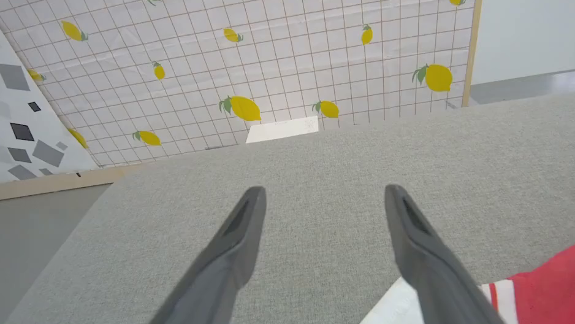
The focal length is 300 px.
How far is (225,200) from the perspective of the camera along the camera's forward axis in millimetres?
337

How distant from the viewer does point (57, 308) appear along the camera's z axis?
28.1 centimetres

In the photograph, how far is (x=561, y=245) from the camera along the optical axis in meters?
0.199

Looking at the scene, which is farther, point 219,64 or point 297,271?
point 219,64

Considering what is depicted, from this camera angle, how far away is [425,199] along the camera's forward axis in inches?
10.51

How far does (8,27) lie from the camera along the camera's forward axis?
2.754 ft

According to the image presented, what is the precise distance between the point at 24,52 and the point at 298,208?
3.311 ft

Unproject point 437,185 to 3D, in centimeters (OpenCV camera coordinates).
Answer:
(14.6, 2.2, 27.8)

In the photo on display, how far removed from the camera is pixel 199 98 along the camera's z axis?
938mm

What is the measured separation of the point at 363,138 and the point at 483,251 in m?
0.210

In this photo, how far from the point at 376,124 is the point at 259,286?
0.282m

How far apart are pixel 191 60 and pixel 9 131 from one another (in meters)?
0.703

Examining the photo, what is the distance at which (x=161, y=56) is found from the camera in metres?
0.868

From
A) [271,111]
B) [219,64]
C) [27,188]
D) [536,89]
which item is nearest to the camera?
[219,64]

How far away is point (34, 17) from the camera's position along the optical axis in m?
0.822

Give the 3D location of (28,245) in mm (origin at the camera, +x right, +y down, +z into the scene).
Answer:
(-833, 270, 994)

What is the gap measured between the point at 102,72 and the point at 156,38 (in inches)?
8.12

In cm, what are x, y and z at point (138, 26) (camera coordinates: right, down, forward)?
(-38.9, -35.7, 82.3)

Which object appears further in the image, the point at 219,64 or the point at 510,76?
the point at 510,76

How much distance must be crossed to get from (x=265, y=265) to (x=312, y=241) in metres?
0.045

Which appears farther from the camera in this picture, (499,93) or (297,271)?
(499,93)

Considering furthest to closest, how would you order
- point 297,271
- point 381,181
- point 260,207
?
1. point 381,181
2. point 297,271
3. point 260,207

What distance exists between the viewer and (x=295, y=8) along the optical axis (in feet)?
2.554
